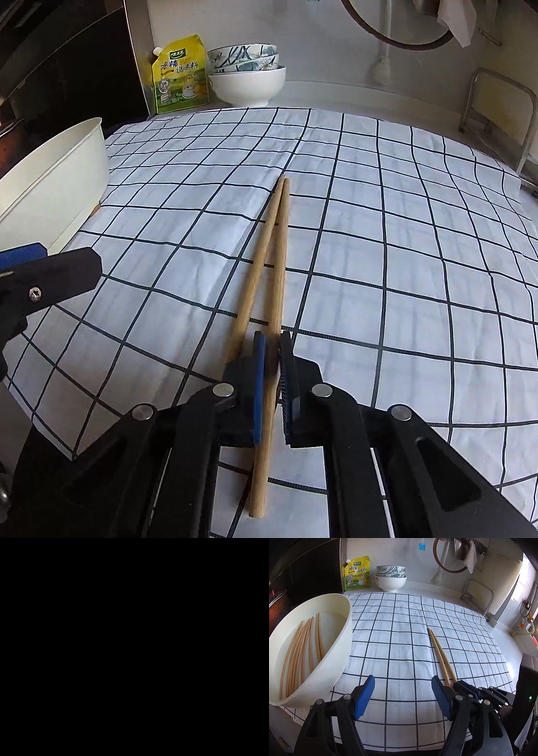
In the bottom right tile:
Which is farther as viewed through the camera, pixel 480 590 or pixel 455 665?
pixel 480 590

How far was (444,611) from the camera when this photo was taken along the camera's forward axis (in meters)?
0.34

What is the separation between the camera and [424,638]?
237 millimetres

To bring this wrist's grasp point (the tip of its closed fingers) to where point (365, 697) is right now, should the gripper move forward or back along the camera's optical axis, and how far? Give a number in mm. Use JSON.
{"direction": "back", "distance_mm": 46}

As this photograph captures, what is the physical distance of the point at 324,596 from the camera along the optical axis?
0.622ft

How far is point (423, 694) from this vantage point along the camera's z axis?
0.525 ft

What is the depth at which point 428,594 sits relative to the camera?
0.44m

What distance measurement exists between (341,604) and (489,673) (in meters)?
0.42

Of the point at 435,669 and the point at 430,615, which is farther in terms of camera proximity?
the point at 430,615

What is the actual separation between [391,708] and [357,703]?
0.286 feet

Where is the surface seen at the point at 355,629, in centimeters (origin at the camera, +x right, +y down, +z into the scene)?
(-11.8, -5.2, 23.1)

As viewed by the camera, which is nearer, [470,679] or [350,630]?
[350,630]

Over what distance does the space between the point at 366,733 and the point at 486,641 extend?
1.413ft

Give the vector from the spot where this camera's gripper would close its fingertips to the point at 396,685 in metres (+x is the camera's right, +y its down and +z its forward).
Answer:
(-0.011, 0.023, 0.034)

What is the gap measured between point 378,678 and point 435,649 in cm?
13.7

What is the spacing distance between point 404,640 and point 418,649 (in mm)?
36

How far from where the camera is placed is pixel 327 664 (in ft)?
0.31

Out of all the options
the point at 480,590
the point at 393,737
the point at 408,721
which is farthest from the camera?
the point at 480,590

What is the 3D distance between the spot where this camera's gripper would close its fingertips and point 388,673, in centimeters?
5.2

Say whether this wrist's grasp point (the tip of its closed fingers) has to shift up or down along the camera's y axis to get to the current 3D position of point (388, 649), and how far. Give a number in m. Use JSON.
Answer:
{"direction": "up", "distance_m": 0.036}

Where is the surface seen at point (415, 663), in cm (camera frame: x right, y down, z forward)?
(2.4, 2.5, 19.4)

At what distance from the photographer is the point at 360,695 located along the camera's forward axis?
3.05 inches

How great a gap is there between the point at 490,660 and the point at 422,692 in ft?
0.82

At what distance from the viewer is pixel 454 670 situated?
19.8 centimetres

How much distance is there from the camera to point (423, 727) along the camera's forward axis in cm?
12.3

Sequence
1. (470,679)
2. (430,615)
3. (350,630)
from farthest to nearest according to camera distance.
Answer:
1. (430,615)
2. (470,679)
3. (350,630)

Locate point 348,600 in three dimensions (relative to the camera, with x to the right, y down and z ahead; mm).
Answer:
(-109, -99, 165)
